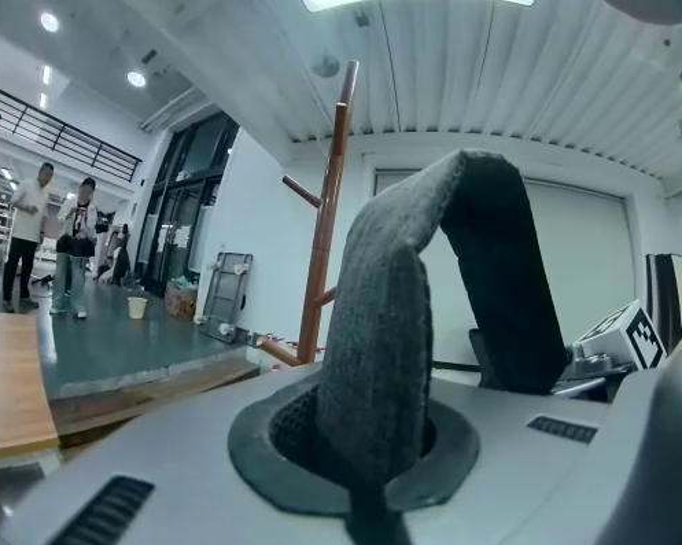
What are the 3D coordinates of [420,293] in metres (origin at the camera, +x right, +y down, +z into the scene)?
(0.031, 0.008, 0.078)

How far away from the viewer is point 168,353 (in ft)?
5.173

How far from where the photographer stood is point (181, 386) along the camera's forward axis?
1293 mm

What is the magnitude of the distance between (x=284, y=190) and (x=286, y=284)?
4.023 ft

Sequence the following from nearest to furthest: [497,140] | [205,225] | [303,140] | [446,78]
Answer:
[446,78] < [497,140] < [303,140] < [205,225]

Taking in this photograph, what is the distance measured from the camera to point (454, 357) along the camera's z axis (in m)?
1.878

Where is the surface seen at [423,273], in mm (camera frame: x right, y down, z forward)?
(33, 1, 79)

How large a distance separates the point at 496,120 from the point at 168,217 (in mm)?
6040

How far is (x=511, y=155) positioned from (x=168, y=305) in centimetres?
507.2

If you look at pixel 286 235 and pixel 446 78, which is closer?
pixel 446 78

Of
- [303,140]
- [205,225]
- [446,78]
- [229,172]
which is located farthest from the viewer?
[205,225]

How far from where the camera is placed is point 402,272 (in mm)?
79

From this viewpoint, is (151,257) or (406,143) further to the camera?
(151,257)

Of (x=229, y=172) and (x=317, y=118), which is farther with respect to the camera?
(x=229, y=172)

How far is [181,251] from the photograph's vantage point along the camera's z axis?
3528 millimetres

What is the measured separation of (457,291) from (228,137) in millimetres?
5044

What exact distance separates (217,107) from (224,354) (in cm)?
535.5

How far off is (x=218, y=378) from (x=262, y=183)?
7.963 ft

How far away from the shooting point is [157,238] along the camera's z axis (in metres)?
3.910

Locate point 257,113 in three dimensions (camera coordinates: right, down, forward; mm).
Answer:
(-885, -1656, 1739)

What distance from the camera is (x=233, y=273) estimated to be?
8.203ft

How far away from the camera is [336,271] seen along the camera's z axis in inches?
86.45

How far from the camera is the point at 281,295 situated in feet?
7.603
